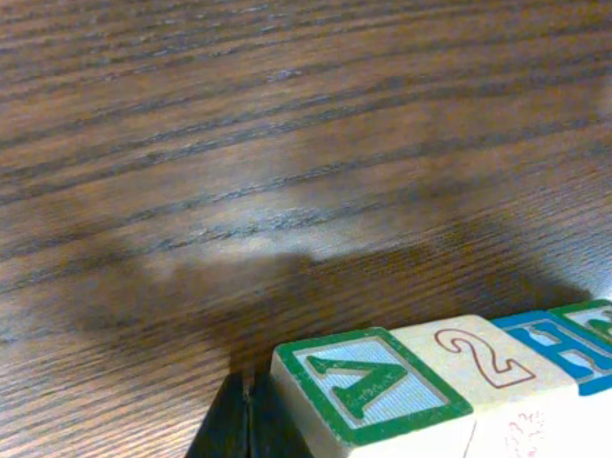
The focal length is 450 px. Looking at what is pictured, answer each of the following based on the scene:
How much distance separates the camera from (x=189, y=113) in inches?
2.90

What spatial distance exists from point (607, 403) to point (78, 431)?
119mm

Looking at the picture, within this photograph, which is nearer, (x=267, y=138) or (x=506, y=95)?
(x=267, y=138)

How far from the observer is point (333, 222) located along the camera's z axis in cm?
9.5

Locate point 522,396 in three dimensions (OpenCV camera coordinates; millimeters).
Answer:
(44, 35, 97)

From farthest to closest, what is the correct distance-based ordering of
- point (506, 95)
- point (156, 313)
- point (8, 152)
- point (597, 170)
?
point (597, 170) → point (506, 95) → point (156, 313) → point (8, 152)

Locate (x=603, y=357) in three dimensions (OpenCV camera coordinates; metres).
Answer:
(0.075, 0.033, 0.123)

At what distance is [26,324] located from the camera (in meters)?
0.071

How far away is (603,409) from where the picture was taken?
113 mm

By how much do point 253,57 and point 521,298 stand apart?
0.106 m

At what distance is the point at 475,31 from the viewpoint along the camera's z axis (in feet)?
0.318

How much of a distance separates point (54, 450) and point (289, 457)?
2.04 inches

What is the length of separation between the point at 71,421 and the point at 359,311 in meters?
0.066

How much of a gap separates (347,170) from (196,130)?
0.106 ft

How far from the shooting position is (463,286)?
0.122 m

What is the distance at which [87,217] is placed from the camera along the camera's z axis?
7.1 centimetres

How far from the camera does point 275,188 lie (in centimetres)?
8.6

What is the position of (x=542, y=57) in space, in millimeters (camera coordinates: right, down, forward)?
(53, -39, 108)

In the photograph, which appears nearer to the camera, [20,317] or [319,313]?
[20,317]

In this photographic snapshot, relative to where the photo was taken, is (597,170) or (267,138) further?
(597,170)

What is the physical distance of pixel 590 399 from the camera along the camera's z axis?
0.354 feet

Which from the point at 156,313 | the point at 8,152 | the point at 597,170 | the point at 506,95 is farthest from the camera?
the point at 597,170

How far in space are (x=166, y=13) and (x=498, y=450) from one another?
104 mm
